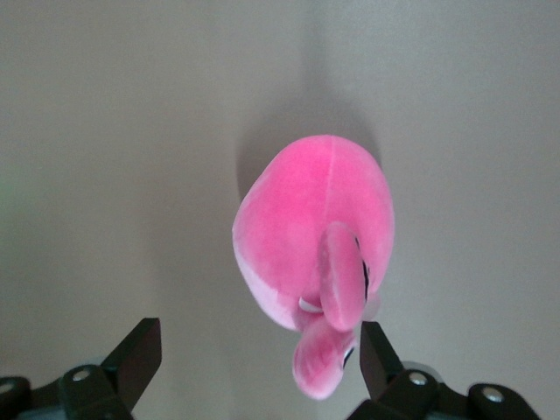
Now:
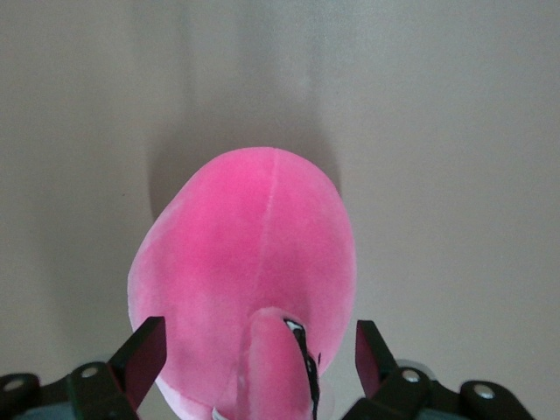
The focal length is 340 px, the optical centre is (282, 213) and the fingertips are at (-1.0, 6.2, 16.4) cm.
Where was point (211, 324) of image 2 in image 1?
[297, 242]
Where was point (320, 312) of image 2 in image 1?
[368, 238]
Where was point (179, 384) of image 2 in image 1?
[277, 284]
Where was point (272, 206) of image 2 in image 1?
[332, 171]
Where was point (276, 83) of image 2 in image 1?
[329, 89]
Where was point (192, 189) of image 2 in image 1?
[277, 163]
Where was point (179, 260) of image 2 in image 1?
[273, 206]
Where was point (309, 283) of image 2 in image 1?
[363, 218]
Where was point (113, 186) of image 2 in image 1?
[210, 172]
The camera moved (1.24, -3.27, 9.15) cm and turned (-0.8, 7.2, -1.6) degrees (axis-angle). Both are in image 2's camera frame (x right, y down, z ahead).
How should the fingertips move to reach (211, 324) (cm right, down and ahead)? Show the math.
In image 1: (297, 242)
Lens distortion: small
Without the rotation = (297, 242) rotated by (0.8, -7.2, 1.6) degrees = (253, 237)
Shift in y = 237 - 324 = -87 px
Pixels from centre = 237 - 213 = 24 px
Depth = (focal length * move down - pixels from centre * move ahead) / shift = (340 * (-3.27) - 24 * 9.15) / (-87) = (-1111.8 - 219.6) / (-87) = -1331.4 / (-87) = 15.3 cm
Right of the camera = (x - centre x) * depth / focal length = (211 - 282) * 15.3 / 340 = -3.2 cm
Down from the camera = (y - centre y) * depth / focal length = (324 - 213) * 15.3 / 340 = 5.0 cm
From the fingertips = (right, down, depth) - fingertips = (-3.2, 5.0, 15.3) - (-1.0, 6.2, 16.4) = (-2.2, -1.2, -1.1) cm
Is that point where the fingertips would close? maybe
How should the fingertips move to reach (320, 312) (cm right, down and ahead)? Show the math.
In image 1: (368, 238)
Lens distortion: small
Without the rotation = (368, 238) rotated by (0.8, -7.2, 1.6) degrees = (323, 234)
Shift in y = 234 - 312 = -78 px
Pixels from centre = 234 - 213 = 21 px
Depth = (focal length * move down - pixels from centre * move ahead) / shift = (340 * (-3.27) - 21 * 9.15) / (-78) = (-1111.8 - 192.15) / (-78) = -1303.95 / (-78) = 16.7 cm
Right of the camera = (x - centre x) * depth / focal length = (320 - 282) * 16.7 / 340 = 1.9 cm
Down from the camera = (y - centre y) * depth / focal length = (312 - 213) * 16.7 / 340 = 4.9 cm
From the fingertips = (right, down, depth) - fingertips = (1.9, 4.9, 16.7) - (-1.0, 6.2, 16.4) = (2.9, -1.3, 0.3) cm
Is that point where the fingertips would close? maybe
